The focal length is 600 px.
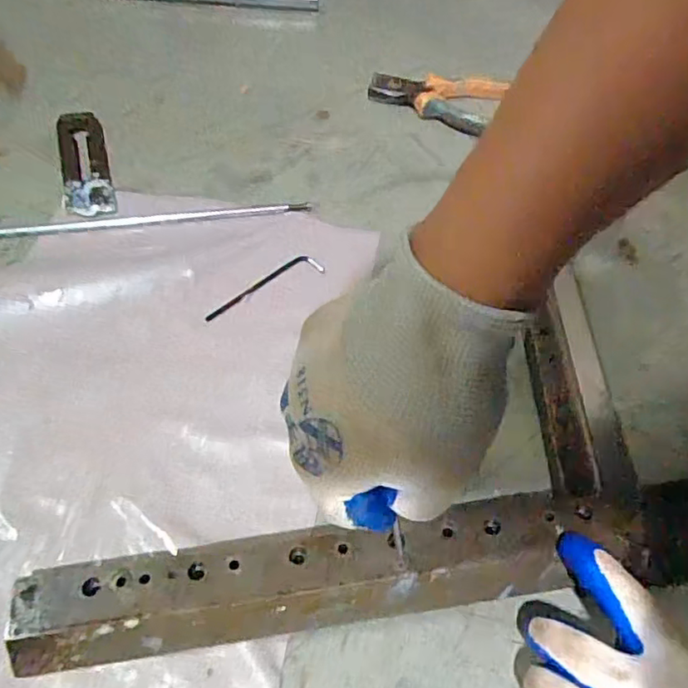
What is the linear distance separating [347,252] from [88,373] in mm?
242

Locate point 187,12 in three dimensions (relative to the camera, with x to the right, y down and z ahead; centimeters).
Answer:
(-20.7, -43.7, 79.7)

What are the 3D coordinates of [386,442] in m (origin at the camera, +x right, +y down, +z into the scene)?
(0.017, 0.038, 0.233)

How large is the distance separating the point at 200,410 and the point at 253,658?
0.576 ft

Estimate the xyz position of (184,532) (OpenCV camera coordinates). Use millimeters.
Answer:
(-104, 123, 395)

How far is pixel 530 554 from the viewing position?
366 mm

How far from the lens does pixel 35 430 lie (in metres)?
0.426

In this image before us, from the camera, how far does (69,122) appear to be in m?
0.623

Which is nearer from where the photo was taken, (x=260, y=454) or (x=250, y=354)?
(x=260, y=454)

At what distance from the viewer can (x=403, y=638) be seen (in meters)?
0.370

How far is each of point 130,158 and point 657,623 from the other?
1.906 ft

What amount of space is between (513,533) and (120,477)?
10.40 inches

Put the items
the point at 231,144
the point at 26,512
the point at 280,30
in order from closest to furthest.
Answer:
the point at 26,512, the point at 231,144, the point at 280,30

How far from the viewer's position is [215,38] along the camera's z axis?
78.9 centimetres

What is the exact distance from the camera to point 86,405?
0.442 meters

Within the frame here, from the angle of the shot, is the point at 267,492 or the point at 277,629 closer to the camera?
the point at 277,629

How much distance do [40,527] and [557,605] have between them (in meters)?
0.336

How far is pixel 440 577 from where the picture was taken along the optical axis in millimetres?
357

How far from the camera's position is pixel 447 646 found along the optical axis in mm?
368

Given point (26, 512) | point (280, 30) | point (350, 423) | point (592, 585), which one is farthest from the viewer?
point (280, 30)

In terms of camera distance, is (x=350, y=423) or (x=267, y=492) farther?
(x=267, y=492)

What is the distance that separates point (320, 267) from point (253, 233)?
72 mm

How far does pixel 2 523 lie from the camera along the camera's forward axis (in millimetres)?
386
